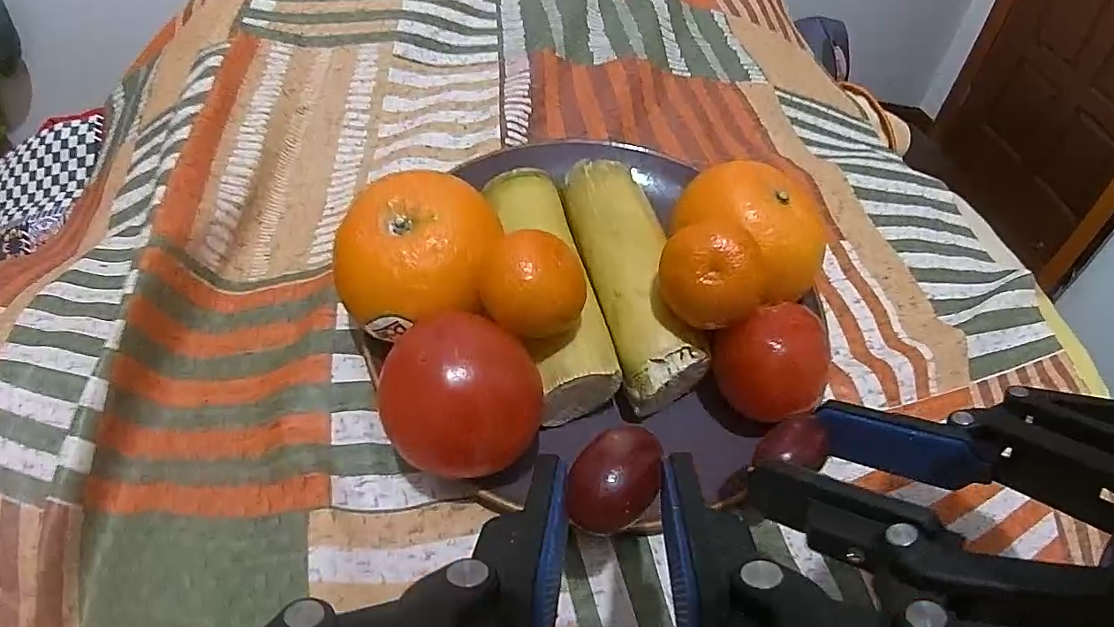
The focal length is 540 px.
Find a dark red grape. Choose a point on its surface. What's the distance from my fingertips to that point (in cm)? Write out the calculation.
Where the fingertips would meet: pixel (617, 474), depth ≈ 13.1 cm
Dark red grape: pixel (614, 478), depth ≈ 11.4 cm
Ahead = object depth - fingertip depth = 11.4 - 13.1 = -1.7 cm
Right of the fingertips ≈ -0.1 cm
Down from the fingertips ≈ -0.4 cm
Distance = √(ahead² + right² + down²) = √((-1.7)² + (-0.1)² + (-0.4)²) = 1.7 cm
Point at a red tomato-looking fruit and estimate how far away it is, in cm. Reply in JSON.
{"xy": [462, 390], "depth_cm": 14.3}
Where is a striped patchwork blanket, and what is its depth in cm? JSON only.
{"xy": [418, 47], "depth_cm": 31.8}
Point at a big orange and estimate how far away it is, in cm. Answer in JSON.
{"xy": [413, 242], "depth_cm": 16.2}
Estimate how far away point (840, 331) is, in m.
0.242
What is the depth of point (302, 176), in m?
0.256
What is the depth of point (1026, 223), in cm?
152.5
